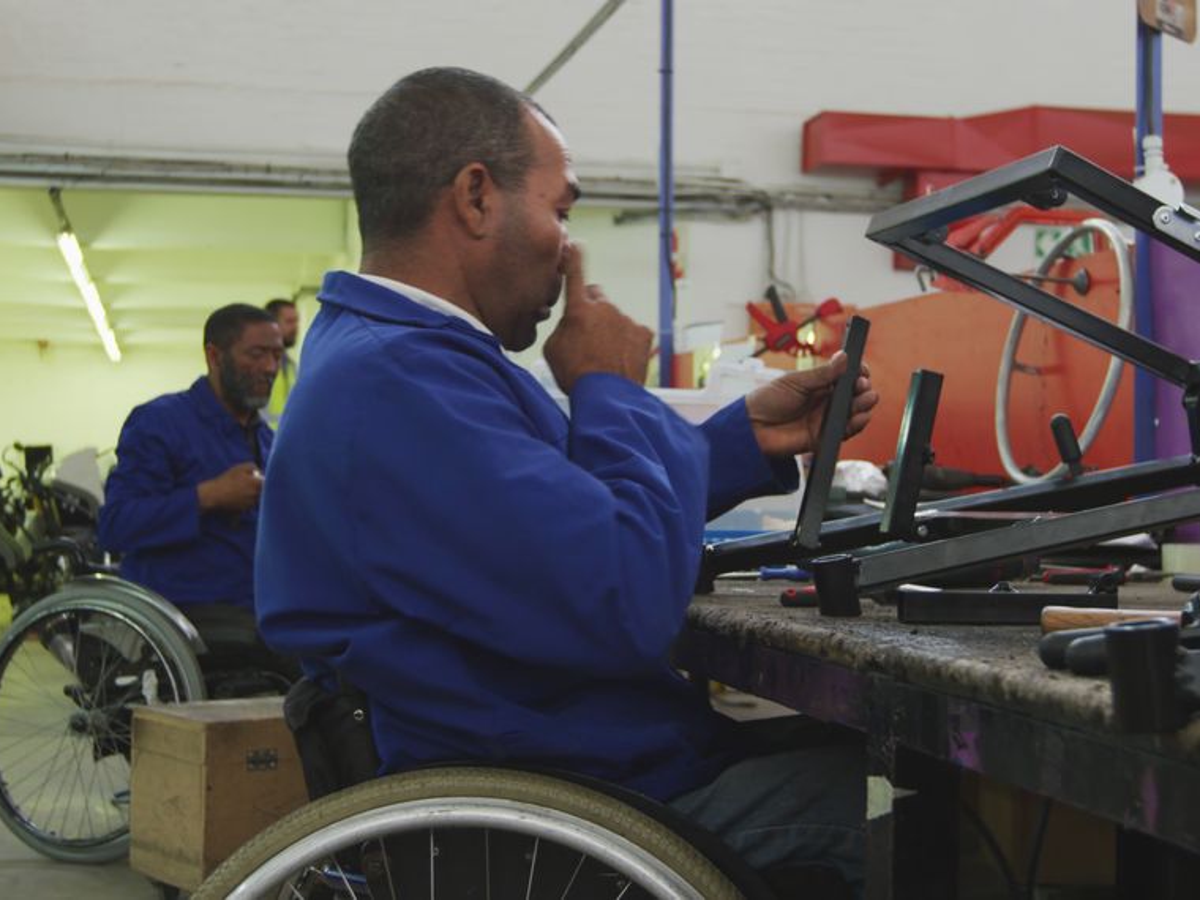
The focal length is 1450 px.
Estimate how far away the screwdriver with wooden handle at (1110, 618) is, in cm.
102.5
